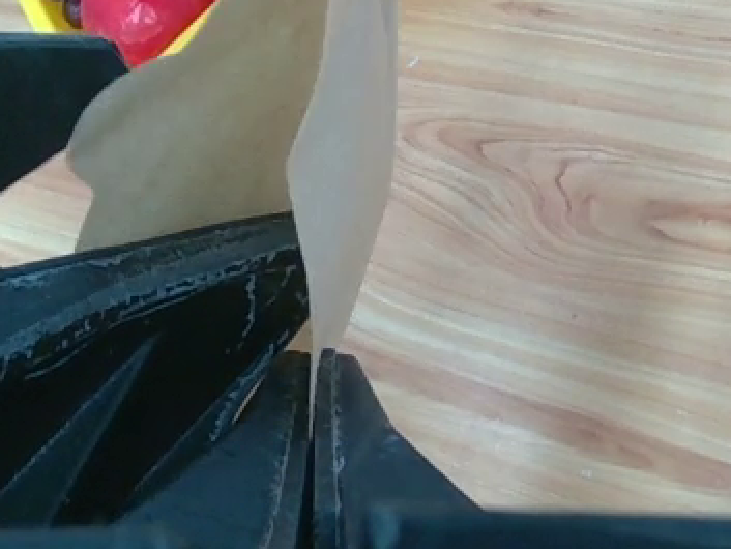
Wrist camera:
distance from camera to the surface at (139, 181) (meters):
0.133
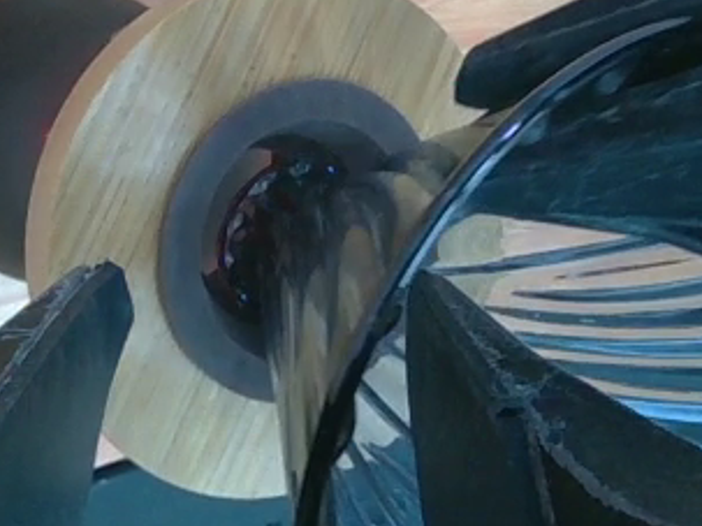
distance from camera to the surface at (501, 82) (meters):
0.144
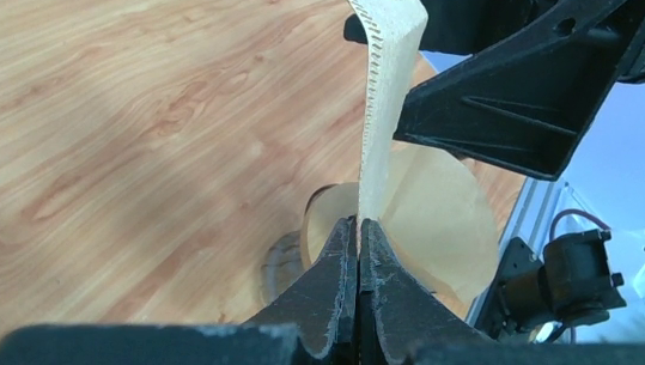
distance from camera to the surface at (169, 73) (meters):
0.504
